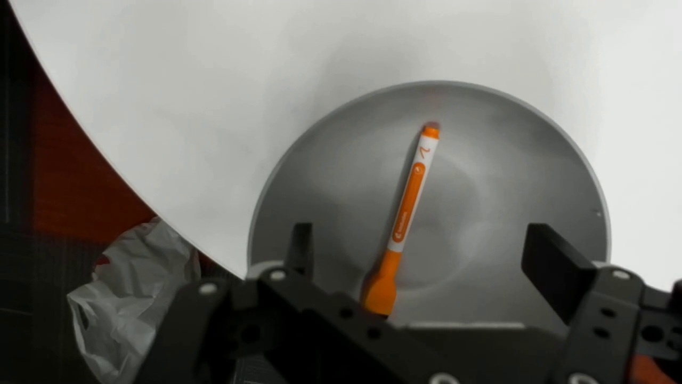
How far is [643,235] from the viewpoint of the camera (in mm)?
251

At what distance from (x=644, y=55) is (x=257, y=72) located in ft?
0.723

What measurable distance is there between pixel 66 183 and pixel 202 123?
0.997 meters

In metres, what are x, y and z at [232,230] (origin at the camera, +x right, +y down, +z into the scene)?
(-0.070, 0.024, 0.245)

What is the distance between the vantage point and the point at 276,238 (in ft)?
0.643

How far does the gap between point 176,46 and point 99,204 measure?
97.8 cm

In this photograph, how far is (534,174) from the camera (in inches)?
8.54

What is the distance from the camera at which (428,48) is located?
0.221 m

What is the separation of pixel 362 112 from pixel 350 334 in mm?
128

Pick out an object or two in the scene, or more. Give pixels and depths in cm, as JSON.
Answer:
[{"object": "grey bowl", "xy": [506, 181], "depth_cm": 23.0}, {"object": "orange marker", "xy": [407, 205], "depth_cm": 22.5}]

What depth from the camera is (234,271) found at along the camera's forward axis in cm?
25.2

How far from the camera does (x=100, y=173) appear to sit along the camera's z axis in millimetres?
1002

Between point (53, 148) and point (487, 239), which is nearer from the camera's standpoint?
point (487, 239)

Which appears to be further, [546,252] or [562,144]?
[562,144]

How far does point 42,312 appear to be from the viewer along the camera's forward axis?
43.39 inches

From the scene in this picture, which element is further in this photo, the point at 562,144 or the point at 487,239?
the point at 487,239

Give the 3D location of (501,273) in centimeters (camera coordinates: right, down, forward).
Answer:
(9.7, 5.0, 24.2)

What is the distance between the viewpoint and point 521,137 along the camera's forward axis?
205mm
